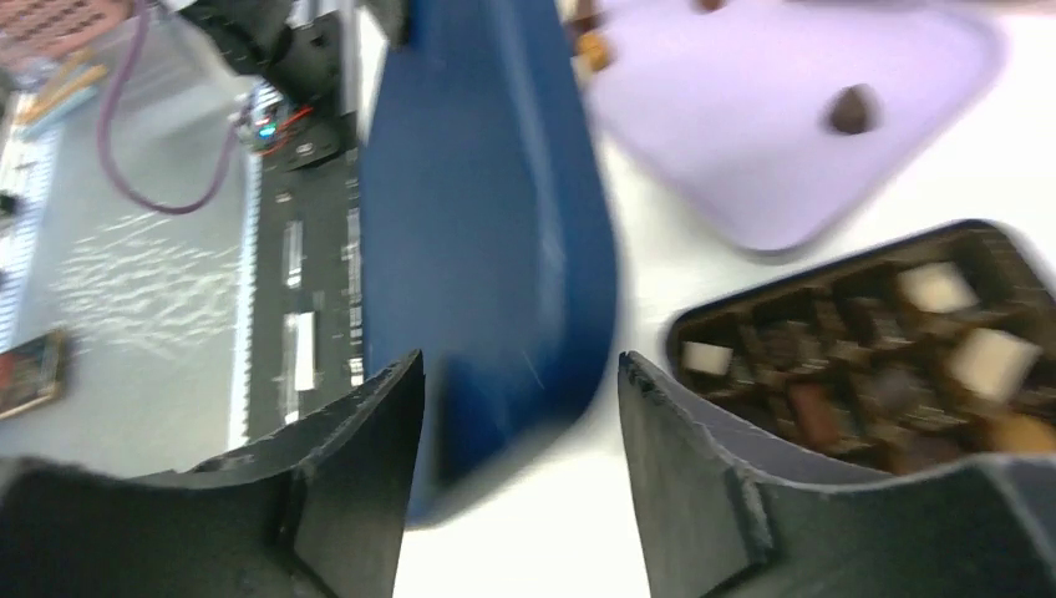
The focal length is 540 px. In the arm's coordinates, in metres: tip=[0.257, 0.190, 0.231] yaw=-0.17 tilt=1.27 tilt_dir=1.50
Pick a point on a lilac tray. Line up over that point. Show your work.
Lilac tray: at (709, 99)
Where the gripper would land: (519, 361)
Error right in the picture ≈ 0.078 m
Error up in the picture ≈ 0.255 m
Picture right, in the arm's axes = (cos(yaw), sin(yaw)) = (cos(-0.17), sin(-0.17)) = (0.986, -0.169)
Picture up, in the arm's axes = (-sin(yaw), cos(yaw)) = (0.169, 0.986)
Move = error right × picture right + error up × picture up = 0.078 × (0.986, -0.169) + 0.255 × (0.169, 0.986) = (0.120, 0.238) m
New position = tip + move = (0.257, 0.190) + (0.120, 0.238) = (0.377, 0.428) m
Length of the move = √(0.120² + 0.238²) = 0.267 m
Already lined up (within 0.02 m)? 0.267 ≥ 0.02, so no
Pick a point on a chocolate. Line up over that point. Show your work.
Chocolate: at (852, 118)
Where the gripper would land: (519, 361)
Error right in the picture ≈ 0.163 m
Error up in the picture ≈ 0.203 m
Picture right, in the arm's axes = (cos(yaw), sin(yaw)) = (cos(-0.17), sin(-0.17)) = (0.986, -0.169)
Picture up, in the arm's axes = (-sin(yaw), cos(yaw)) = (0.169, 0.986)
Move = error right × picture right + error up × picture up = 0.163 × (0.986, -0.169) + 0.203 × (0.169, 0.986) = (0.195, 0.173) m
New position = tip + move = (0.257, 0.190) + (0.195, 0.173) = (0.452, 0.363) m
Length of the move = √(0.195² + 0.173²) = 0.261 m
Already lined up (within 0.02 m)? 0.261 ≥ 0.02, so no
